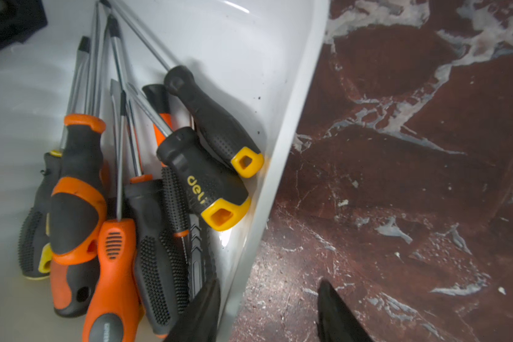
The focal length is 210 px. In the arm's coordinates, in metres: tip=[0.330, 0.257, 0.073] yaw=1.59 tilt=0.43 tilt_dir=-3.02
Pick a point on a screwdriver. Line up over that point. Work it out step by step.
Screwdriver: pixel (231, 142)
Going straight down, the gripper lands at: (271, 243)
Offset right in the picture ≈ -0.023 m
Offset up in the picture ≈ 0.065 m
Picture right, in the arm's axes = (cos(yaw), sin(yaw)) = (cos(1.59), sin(1.59)) = (-0.019, 1.000)
Picture up, in the arm's axes = (-sin(yaw), cos(yaw)) = (-1.000, -0.019)
Move = offset right × picture right + offset up × picture up = -0.023 × (-0.019, 1.000) + 0.065 × (-1.000, -0.019) = (-0.065, -0.024) m
Goal = tip + move = (0.330, 0.257) + (-0.065, -0.024) = (0.265, 0.233) m
Length of the move = √((-0.065)² + (-0.024)²) = 0.069 m
Already lined up (within 0.02 m)? 0.069 ≥ 0.02, so no
